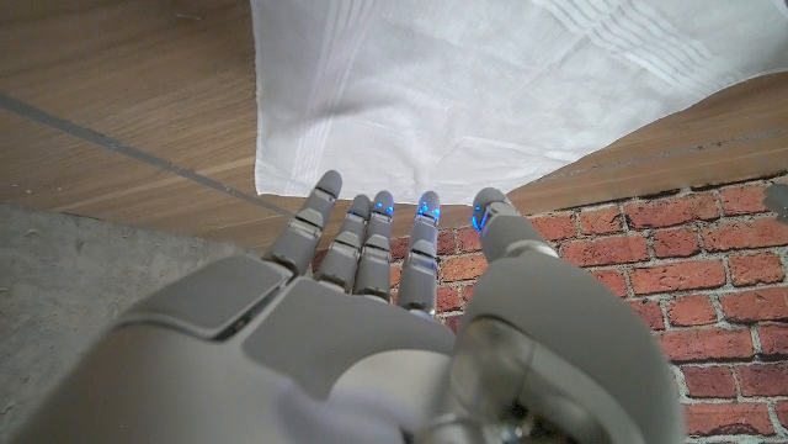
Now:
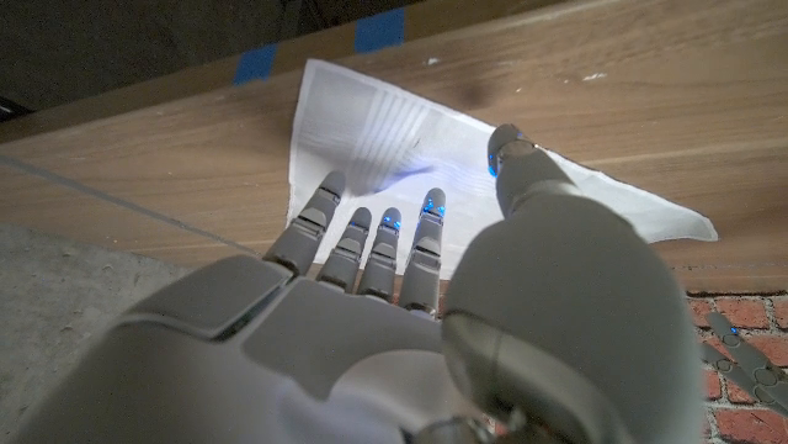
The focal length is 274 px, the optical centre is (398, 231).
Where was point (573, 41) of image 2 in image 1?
out of view
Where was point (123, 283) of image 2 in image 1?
[62, 251]
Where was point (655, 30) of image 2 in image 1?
out of view
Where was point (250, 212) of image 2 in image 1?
[204, 103]
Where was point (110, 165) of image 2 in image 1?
out of view
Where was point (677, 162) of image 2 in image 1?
out of view
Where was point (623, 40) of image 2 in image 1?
out of view
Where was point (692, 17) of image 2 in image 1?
out of view
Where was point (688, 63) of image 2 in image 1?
out of view
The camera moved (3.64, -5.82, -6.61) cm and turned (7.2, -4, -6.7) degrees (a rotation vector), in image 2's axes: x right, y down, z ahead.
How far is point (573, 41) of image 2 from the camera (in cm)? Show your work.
Match in image 1: out of view, so can't triangulate
Estimated depth ≈ 11.6 cm
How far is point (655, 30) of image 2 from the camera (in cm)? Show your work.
Match in image 1: out of view, so can't triangulate
Estimated depth ≈ 11.1 cm
